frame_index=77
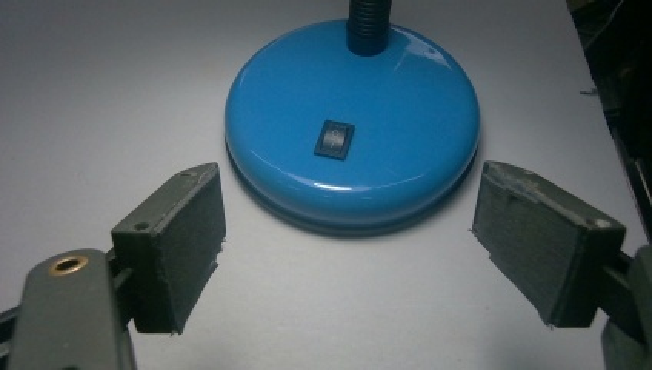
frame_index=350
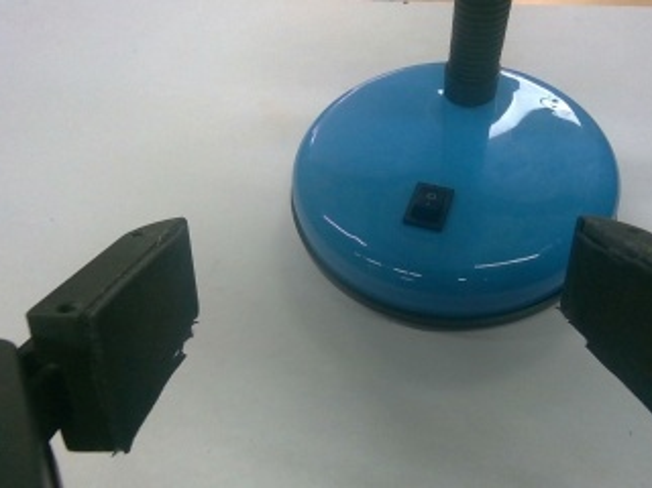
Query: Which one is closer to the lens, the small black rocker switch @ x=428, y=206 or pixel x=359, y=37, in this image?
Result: the small black rocker switch @ x=428, y=206
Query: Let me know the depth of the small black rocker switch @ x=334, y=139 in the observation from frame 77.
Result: about 6.3in
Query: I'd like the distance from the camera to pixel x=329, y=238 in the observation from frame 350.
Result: about 6.9in
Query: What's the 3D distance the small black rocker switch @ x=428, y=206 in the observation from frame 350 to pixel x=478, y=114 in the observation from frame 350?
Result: about 2.3in
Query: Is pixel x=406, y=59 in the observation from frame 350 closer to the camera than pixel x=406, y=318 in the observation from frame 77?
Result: nope
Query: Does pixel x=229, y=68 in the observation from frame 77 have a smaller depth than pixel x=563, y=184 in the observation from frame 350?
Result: nope
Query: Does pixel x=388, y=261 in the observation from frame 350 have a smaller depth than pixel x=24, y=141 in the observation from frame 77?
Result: yep
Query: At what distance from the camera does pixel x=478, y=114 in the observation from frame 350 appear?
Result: about 7.7in
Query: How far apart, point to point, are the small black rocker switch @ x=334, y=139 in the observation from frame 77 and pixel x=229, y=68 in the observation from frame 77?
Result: about 4.4in
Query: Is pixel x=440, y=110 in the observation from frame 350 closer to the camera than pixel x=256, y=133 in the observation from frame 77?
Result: nope
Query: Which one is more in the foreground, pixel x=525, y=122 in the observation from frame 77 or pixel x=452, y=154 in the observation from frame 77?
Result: pixel x=452, y=154 in the observation from frame 77
